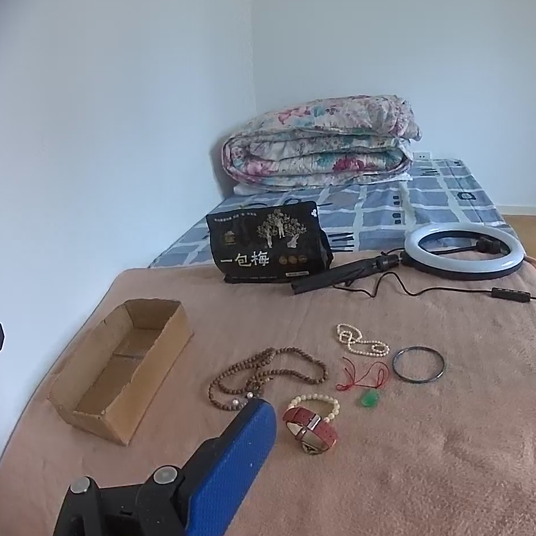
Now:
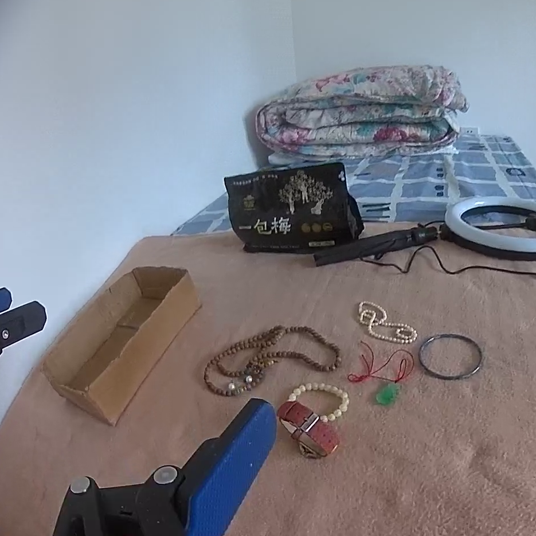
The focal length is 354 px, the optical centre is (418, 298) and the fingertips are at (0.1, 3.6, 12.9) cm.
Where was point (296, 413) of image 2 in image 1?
[302, 416]
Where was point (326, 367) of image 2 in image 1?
[316, 380]
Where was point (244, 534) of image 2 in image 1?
[266, 521]
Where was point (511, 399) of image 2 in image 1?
[470, 395]
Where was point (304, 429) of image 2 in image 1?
[310, 427]
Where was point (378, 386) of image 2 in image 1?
[362, 392]
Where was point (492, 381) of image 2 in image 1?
[454, 382]
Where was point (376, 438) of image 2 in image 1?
[365, 434]
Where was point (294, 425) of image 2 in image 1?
[301, 425]
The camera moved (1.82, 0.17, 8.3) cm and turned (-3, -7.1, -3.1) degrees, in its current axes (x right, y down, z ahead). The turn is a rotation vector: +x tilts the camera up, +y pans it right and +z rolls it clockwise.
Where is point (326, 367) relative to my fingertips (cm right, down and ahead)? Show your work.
Same point in image 1: (316, 380)
Lens distortion: too large to triangulate
Estimated depth: about 37.4 cm
Right of the camera: about -10.1 cm
Down from the camera: about 7.5 cm
From the fingertips = (right, down, depth) - fingertips = (-10.1, 7.5, 37.4) - (0.1, 3.6, 12.9) = (-10.2, 3.9, 24.5) cm
Between the fingers? no
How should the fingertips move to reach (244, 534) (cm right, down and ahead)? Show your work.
Same point in image 1: (266, 521)
Lens distortion: too large to triangulate
Estimated depth: about 22.0 cm
Right of the camera: about -14.6 cm
Down from the camera: about 19.7 cm
From the fingertips = (right, down, depth) - fingertips = (-14.6, 19.7, 22.0) - (0.1, 3.6, 12.9) = (-14.7, 16.1, 9.1) cm
Between the fingers? no
